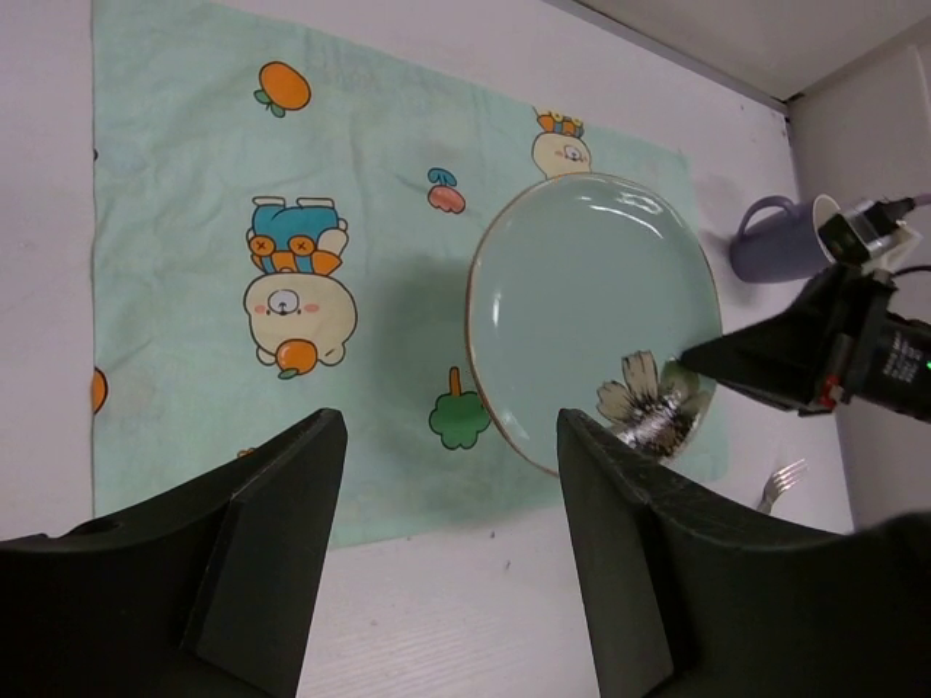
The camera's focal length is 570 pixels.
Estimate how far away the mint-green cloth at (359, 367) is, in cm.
42.0
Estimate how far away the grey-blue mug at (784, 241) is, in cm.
62.4
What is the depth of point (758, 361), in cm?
38.3
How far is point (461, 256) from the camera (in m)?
0.440
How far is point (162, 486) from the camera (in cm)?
30.8
